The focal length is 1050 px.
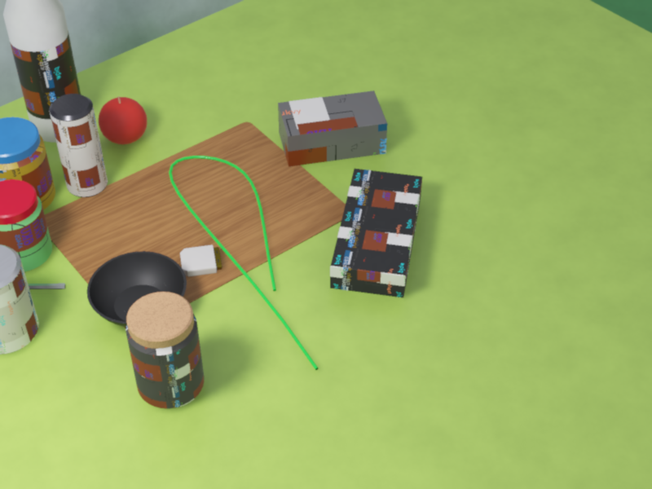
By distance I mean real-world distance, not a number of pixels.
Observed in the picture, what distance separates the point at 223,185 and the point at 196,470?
439mm

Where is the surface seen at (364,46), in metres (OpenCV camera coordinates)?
(0.060, -0.305, 1.623)

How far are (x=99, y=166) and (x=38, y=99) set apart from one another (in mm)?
142

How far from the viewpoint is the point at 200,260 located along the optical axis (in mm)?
1279

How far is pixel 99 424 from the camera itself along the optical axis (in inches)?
44.30

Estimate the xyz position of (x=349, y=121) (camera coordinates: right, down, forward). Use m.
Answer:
(0.031, -0.163, 1.403)

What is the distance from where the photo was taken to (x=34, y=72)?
1.38 meters

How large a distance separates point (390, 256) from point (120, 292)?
324 mm

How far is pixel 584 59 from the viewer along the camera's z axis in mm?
1602

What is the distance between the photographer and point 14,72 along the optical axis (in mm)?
1679

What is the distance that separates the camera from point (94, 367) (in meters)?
1.18

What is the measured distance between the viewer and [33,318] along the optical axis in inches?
46.93

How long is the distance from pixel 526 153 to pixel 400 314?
0.35 metres

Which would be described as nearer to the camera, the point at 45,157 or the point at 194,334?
the point at 194,334

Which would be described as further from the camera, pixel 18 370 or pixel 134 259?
pixel 134 259

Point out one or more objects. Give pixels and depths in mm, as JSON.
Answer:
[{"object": "jar", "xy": [165, 350], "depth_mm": 1069}, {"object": "box", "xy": [332, 128], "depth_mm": 1394}]

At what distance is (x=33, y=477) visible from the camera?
1078 mm

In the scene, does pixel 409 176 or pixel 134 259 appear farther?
pixel 409 176
